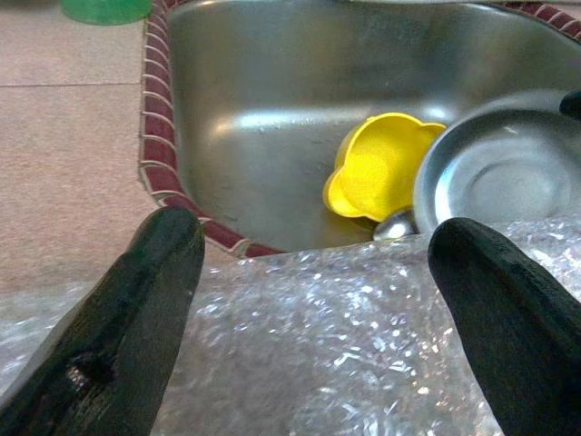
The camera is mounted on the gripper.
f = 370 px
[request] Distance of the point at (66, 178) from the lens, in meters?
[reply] Around 0.150 m
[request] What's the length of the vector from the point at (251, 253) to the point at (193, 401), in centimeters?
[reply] Around 5.3 cm
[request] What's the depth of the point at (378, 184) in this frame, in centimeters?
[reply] Around 36.4 cm
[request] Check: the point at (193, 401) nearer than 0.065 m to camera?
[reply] No
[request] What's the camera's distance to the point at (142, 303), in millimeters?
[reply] Around 65 mm
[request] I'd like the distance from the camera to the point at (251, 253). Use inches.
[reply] Around 5.0 in
